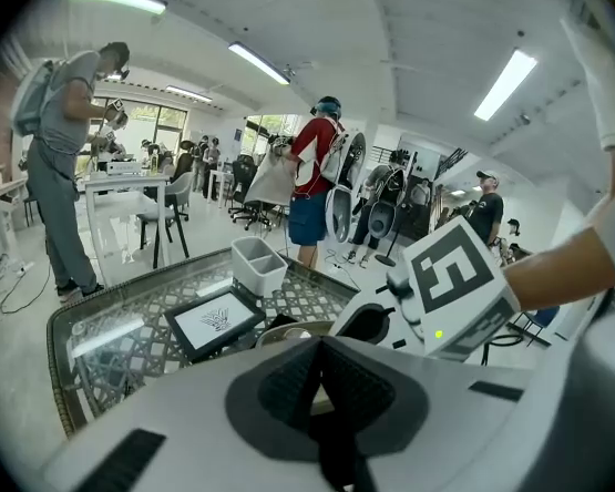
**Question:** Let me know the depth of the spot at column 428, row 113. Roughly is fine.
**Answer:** 212 centimeters

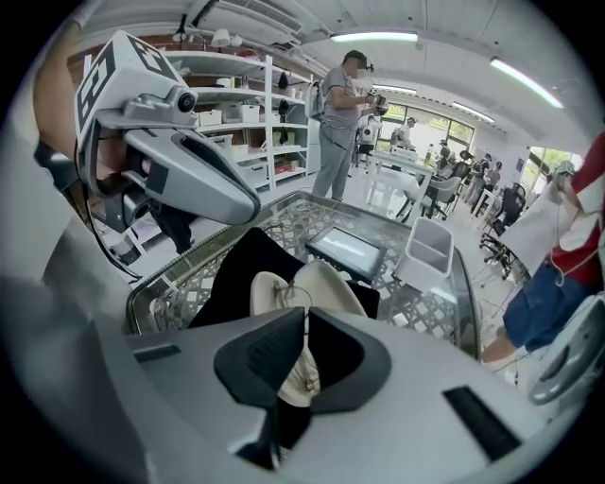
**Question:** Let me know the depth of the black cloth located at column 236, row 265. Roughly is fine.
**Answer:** 24 centimeters

